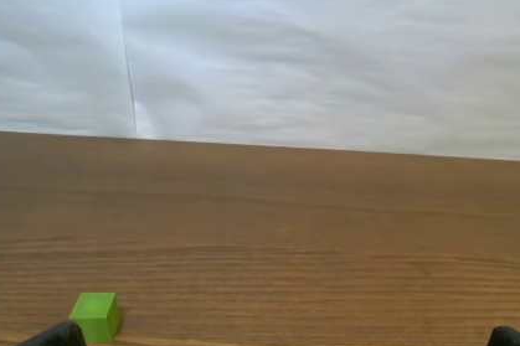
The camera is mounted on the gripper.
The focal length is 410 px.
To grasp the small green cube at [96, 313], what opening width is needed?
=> Just about 34mm.
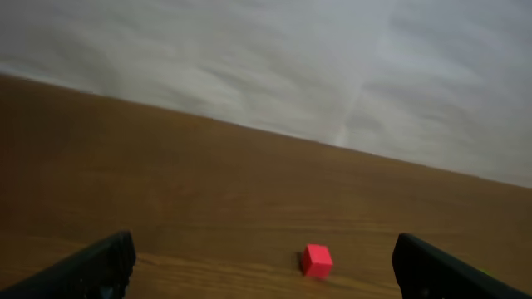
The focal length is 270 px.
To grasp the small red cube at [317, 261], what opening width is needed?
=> Just about 36mm.
